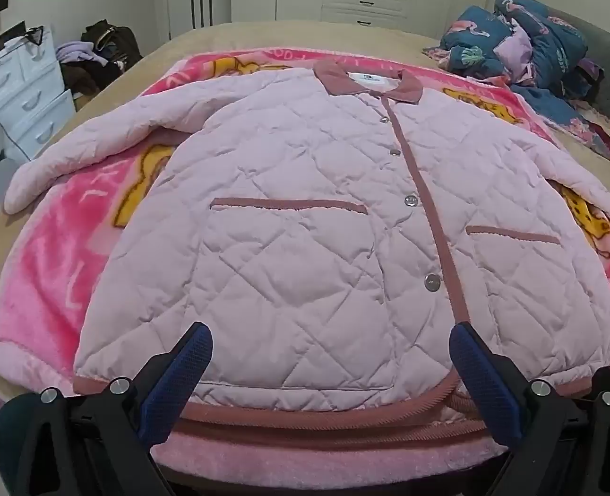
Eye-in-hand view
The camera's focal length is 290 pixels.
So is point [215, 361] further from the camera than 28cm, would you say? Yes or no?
no
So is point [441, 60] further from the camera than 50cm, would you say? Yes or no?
yes
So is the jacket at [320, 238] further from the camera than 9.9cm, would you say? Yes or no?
yes
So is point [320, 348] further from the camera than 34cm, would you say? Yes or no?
no
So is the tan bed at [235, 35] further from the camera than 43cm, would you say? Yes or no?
yes
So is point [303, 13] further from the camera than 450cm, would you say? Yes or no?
no
